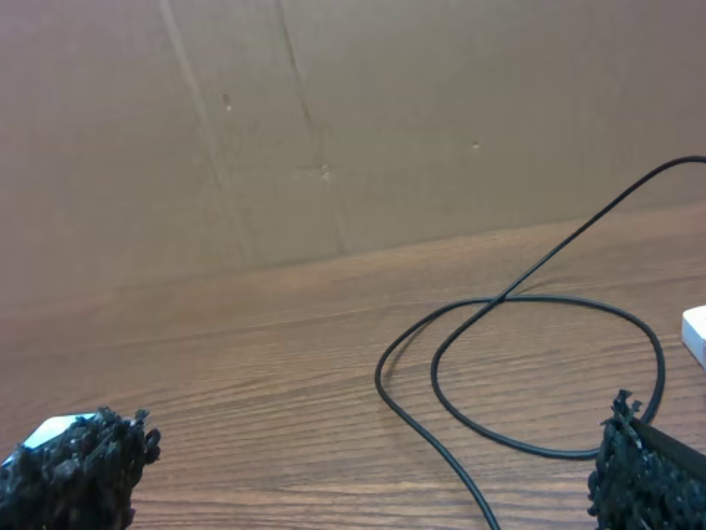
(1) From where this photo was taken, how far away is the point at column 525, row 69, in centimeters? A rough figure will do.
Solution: It's 53 cm away.
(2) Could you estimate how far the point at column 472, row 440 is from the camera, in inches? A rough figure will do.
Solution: Roughly 13 in from the viewpoint.
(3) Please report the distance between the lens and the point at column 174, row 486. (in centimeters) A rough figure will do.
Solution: Depth: 36 cm.
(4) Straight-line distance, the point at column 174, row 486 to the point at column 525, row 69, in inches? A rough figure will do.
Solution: About 21 in apart.
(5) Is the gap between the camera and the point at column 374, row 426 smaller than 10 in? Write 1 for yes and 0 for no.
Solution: 0
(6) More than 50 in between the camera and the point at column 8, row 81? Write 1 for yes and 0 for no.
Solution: 0
